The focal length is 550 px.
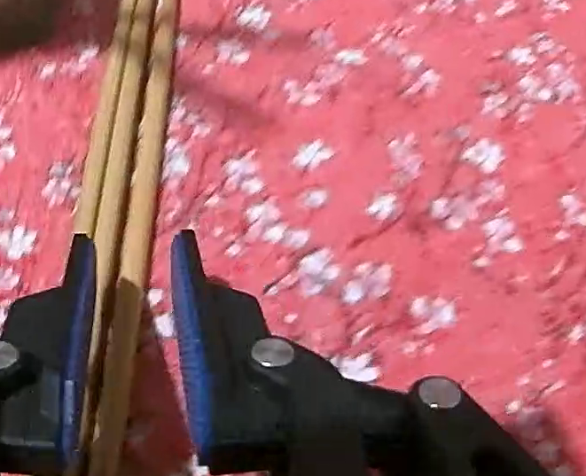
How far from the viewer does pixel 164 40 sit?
18.1 cm

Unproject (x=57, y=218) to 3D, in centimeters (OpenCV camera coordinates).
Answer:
(-6.9, -0.4, 15.1)

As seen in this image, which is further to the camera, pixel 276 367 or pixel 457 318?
pixel 457 318

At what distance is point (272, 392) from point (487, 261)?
0.295 feet

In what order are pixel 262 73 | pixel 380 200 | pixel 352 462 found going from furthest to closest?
pixel 262 73 > pixel 380 200 > pixel 352 462

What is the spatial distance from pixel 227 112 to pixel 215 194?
31mm

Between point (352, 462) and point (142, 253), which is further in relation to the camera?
point (142, 253)

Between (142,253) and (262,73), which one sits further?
(262,73)

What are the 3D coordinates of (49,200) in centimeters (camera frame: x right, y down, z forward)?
(-7.3, -1.0, 15.4)

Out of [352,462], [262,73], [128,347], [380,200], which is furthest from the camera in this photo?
[262,73]

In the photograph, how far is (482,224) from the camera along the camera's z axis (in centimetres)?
15.5

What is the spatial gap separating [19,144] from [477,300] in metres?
0.15

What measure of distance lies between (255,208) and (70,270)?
6.6cm

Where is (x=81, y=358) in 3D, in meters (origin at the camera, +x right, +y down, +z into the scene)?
(-0.033, 0.021, 0.084)

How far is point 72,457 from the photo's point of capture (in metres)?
0.07

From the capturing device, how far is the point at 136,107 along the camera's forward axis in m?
0.17

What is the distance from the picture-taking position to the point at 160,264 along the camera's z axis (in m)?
0.15

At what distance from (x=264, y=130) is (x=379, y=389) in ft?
0.33

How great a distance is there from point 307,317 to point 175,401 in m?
0.04

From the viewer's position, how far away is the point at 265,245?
15.1cm

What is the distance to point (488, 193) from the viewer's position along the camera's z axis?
0.16 meters

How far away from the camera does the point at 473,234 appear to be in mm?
153

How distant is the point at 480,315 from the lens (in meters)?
0.14
